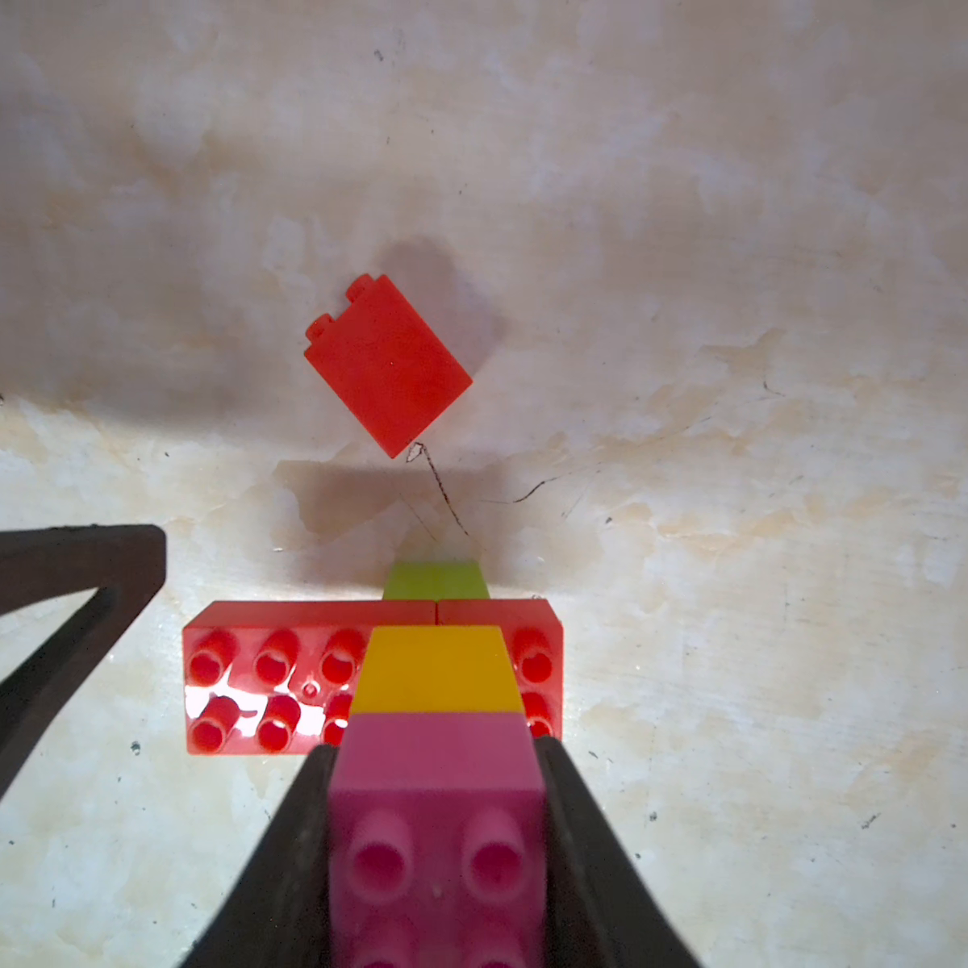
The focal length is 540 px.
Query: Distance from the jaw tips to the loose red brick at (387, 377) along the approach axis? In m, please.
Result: 0.087 meters.
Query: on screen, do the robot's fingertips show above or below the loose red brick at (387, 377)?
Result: Below.
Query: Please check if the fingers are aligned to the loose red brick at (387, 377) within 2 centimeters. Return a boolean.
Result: False
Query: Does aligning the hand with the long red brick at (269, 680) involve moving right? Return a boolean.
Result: False
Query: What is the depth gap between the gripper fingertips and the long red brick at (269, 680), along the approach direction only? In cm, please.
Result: 3.5 centimeters.
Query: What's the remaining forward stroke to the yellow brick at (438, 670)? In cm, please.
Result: 1.8 centimeters.
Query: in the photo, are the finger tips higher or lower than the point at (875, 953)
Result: Higher.
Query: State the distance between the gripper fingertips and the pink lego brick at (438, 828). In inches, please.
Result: 0.7 inches.
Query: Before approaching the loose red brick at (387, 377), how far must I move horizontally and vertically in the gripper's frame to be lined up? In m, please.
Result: Left 0.016 meters; up 0.039 meters.
